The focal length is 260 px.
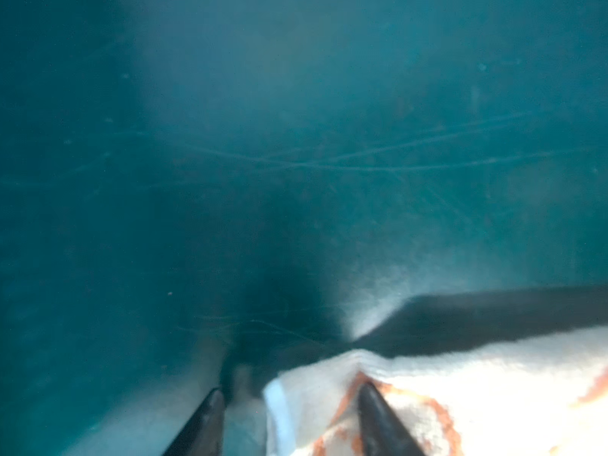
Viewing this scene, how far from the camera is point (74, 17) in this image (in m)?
0.08

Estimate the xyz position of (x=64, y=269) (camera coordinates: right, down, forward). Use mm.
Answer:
(-84, 13, 83)

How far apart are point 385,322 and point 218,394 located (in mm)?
62

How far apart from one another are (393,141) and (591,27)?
0.06m

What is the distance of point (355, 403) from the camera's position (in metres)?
0.09

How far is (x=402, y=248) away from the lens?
8.9cm

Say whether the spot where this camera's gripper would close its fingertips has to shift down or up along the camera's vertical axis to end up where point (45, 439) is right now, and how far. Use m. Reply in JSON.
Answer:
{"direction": "down", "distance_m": 0.020}

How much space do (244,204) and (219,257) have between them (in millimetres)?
19

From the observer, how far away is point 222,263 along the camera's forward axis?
0.09 m

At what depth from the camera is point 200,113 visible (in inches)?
3.19

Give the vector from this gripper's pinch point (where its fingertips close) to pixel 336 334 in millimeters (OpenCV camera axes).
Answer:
(17, -22, 1)

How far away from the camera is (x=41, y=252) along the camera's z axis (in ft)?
0.27

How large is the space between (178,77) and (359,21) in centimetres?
5.6

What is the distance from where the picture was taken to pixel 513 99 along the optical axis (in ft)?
0.28

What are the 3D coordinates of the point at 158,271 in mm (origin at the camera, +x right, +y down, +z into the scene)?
(-51, 14, 85)

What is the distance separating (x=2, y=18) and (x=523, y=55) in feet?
0.51

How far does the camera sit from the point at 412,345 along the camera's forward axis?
0.09 metres

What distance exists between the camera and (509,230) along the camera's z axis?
0.09 m

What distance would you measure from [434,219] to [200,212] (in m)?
0.08

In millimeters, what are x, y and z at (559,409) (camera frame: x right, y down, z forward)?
(89, 59, 89)

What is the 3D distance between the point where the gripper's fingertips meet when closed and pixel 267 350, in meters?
0.02

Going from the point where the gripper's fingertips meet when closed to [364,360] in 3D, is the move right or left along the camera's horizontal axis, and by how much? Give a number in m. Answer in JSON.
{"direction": "right", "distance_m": 0.028}
